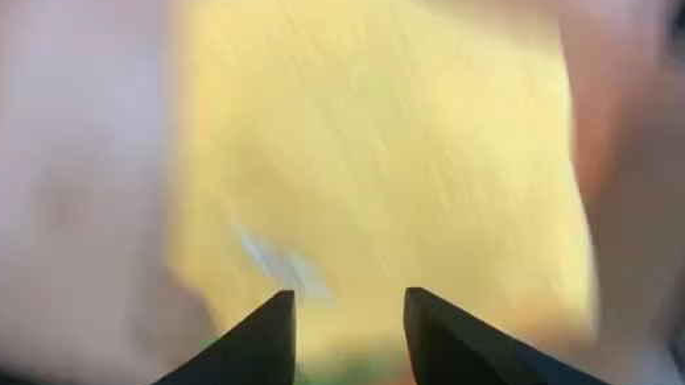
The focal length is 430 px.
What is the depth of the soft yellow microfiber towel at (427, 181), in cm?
21.4
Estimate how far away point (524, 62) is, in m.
0.211
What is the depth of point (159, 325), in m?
0.231
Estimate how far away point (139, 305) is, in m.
0.229
